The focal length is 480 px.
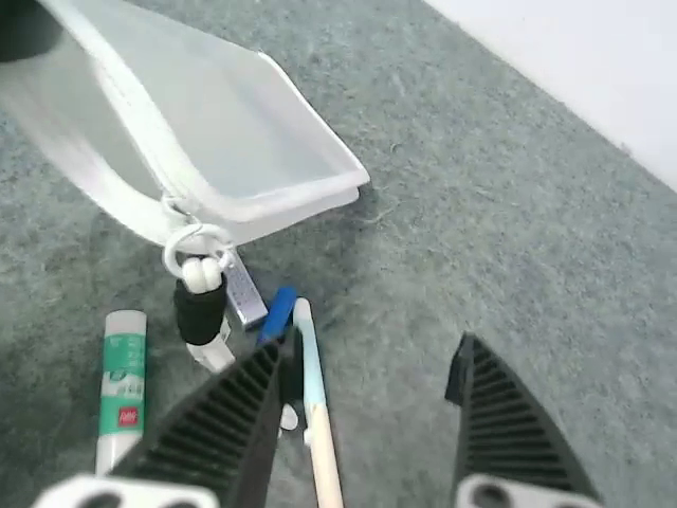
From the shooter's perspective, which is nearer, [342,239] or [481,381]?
[481,381]

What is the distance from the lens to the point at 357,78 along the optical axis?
39.9cm

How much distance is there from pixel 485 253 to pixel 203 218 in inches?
9.26

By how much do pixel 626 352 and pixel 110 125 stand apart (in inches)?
13.64

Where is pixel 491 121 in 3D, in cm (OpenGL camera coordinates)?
(12.5, 11.6, -41.7)

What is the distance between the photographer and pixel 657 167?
1.456ft

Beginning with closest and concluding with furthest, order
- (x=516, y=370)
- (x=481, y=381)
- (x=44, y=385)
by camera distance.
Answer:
(x=481, y=381) < (x=44, y=385) < (x=516, y=370)

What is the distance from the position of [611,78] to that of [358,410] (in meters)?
0.368

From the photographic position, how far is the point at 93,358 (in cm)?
25.0

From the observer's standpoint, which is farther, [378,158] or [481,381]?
[378,158]

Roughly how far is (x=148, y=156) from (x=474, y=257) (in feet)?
0.792

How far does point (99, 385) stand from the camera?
0.245 m

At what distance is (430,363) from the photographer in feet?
0.965

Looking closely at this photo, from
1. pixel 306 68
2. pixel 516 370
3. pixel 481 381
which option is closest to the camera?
pixel 481 381

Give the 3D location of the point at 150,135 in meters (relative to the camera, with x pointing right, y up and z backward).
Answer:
(-0.067, 0.040, -0.163)

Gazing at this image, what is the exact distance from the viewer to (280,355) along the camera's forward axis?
0.117m

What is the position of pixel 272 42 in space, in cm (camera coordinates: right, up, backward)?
(-6.3, 17.5, -39.5)

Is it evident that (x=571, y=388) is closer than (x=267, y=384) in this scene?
No

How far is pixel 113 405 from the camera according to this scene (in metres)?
0.226

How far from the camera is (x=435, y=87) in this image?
420 millimetres

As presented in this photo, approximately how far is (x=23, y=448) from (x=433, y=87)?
0.382m

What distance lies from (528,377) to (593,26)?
30.5 centimetres

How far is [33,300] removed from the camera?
0.839 ft
